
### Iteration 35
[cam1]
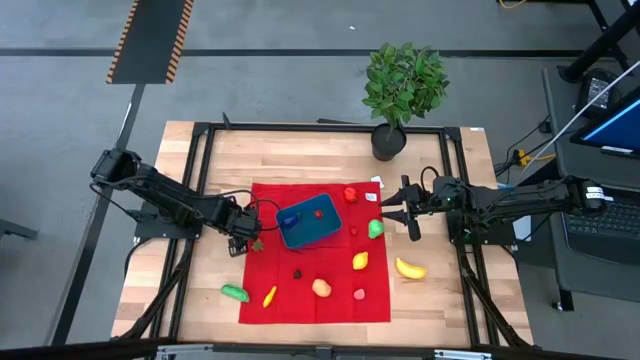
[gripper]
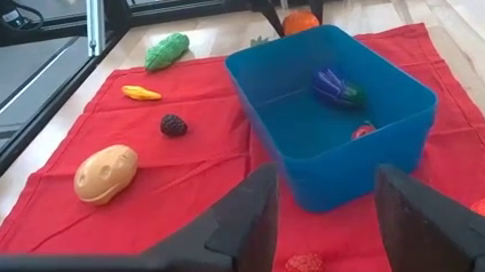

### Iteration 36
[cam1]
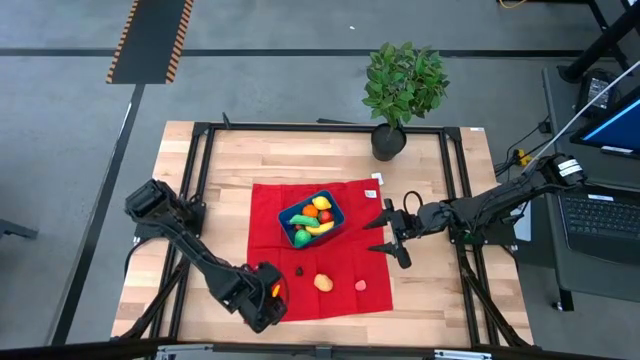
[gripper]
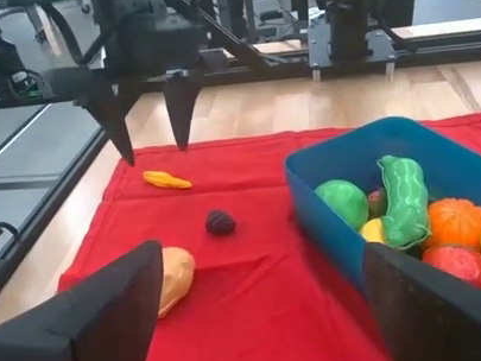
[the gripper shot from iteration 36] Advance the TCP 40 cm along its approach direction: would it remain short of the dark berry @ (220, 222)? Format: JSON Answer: {"estimate": false}
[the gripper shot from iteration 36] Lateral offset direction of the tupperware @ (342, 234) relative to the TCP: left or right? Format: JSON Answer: {"estimate": "right"}
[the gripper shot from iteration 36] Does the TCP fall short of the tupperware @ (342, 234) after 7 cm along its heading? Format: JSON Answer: {"estimate": true}
